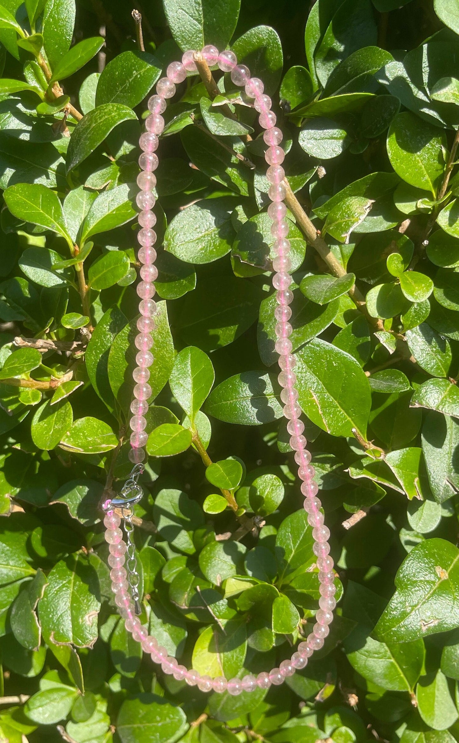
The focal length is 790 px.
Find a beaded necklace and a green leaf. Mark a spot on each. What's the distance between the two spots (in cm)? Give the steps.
Beaded necklace: at (143, 388), depth ~ 24.0 cm
Green leaf: at (333, 388), depth ~ 24.2 cm
Difference in the image plane ~ 5.8 cm
Depth difference = 24.2 - 24.0 = 0.2 cm
Straight-line distance = sqrt(difference in the image plane**2 + depth difference**2) = sqrt(5.8**2 + 0.2**2) = 5.8 cm
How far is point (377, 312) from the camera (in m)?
0.24
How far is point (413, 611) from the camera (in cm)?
23.8
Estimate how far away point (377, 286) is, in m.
0.24
